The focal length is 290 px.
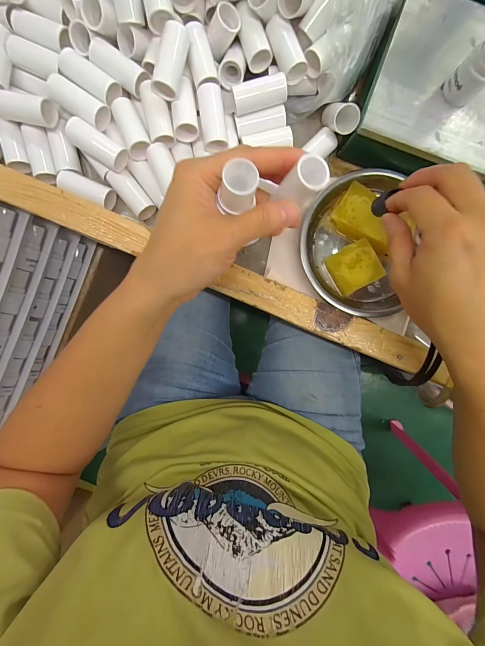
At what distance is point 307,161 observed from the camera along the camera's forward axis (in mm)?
169

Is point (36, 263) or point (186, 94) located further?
point (36, 263)

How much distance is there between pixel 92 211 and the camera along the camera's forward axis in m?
0.252

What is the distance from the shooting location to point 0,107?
9.49 inches

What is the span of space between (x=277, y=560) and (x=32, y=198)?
34.8 centimetres

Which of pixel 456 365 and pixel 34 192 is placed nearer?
pixel 456 365

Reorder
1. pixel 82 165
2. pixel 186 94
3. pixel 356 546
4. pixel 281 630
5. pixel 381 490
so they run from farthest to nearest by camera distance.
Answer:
1. pixel 381 490
2. pixel 82 165
3. pixel 186 94
4. pixel 356 546
5. pixel 281 630

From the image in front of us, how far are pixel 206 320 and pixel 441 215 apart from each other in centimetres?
33.4

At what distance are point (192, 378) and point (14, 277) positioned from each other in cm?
25.1

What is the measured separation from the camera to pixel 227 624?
163 millimetres

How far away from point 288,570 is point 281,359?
0.815ft

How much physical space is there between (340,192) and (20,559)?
1.203ft

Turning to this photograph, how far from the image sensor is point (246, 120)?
10.17 inches

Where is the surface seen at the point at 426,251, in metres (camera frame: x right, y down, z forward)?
(0.120, -0.047, 0.186)

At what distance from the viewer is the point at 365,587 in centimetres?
19.1

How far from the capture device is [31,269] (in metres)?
0.360

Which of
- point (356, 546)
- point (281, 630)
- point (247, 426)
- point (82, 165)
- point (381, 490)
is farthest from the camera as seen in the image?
point (381, 490)

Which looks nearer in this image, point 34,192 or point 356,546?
point 356,546

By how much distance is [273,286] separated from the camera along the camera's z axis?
0.260 meters

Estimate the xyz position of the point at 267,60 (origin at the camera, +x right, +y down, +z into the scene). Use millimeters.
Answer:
(21, -225, 246)

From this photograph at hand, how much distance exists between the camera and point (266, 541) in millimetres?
207

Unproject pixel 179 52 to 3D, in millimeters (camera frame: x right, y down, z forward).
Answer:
(-50, -212, 224)

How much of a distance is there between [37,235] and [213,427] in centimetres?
31.6
